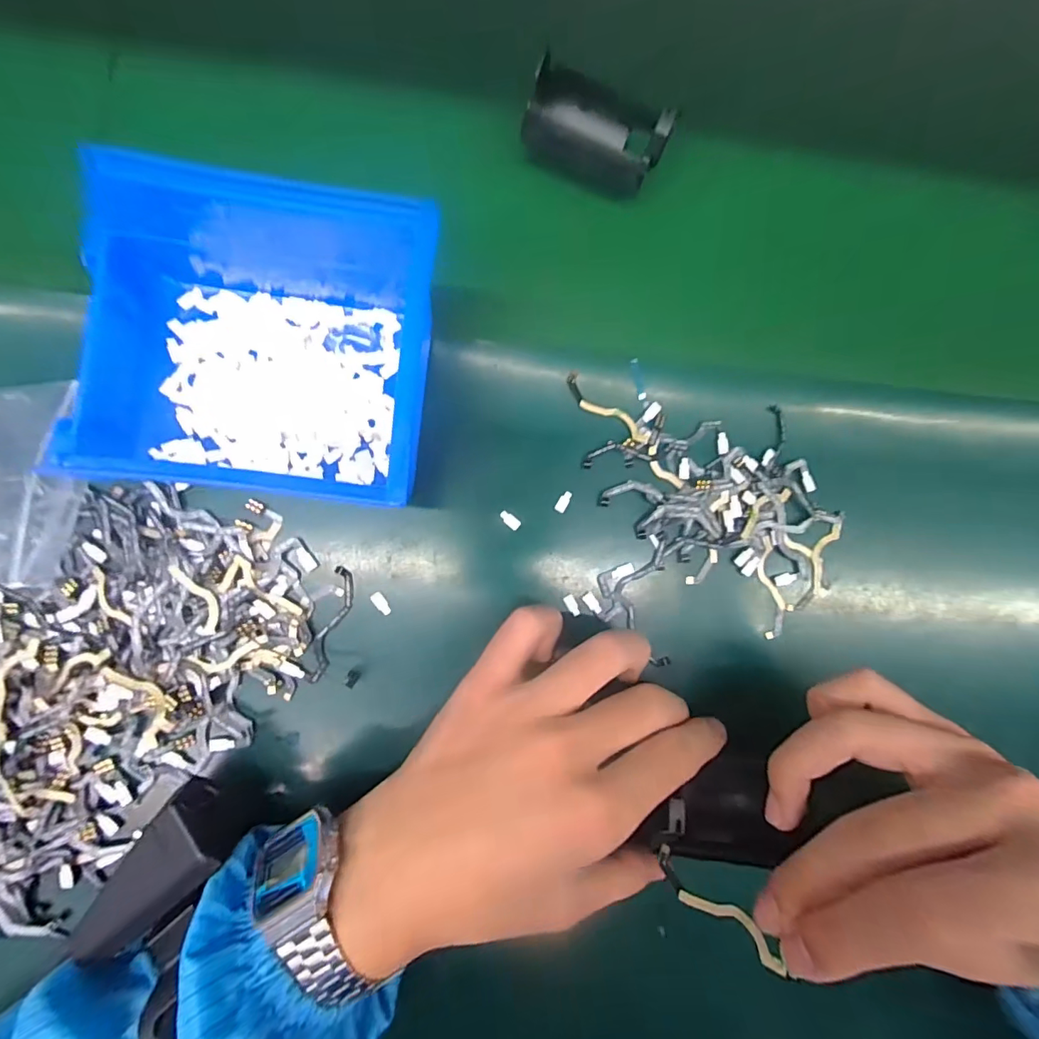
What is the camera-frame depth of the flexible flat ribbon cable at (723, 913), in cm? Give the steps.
Edge pixels: (658, 862), (789, 972)
True span parallel to the image plane ≈ 6.5 cm
Span in pixels = √((789 - 658)² + (972 - 862)²) = 171 px
Focal length ≈ 500 px
Depth = focal length × true span / span in pixels = 500 × 6.5 / 171 = 19.0 cm
